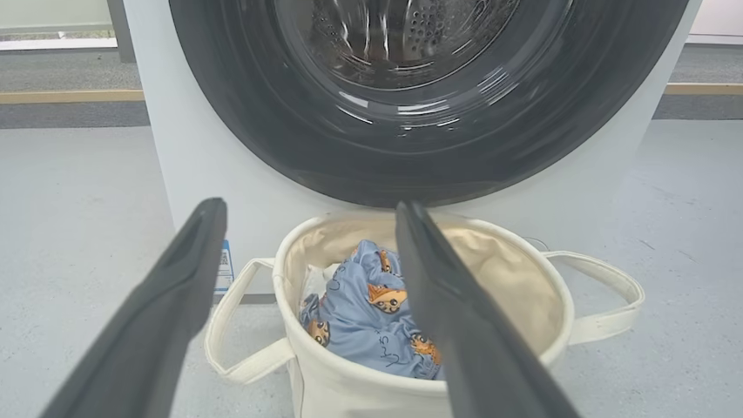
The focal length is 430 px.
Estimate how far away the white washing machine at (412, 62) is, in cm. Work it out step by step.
Real span ≈ 60.8 cm
Edges: (138, 62), (675, 62)
Span in pixels = 675 - 138 = 537 px
Distance from the camera = focal length × real span / span in pixels = 430 × 60.8 / 537 = 48.7 cm
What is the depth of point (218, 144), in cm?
52.4
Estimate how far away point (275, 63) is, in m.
0.457
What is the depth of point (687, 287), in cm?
73.2
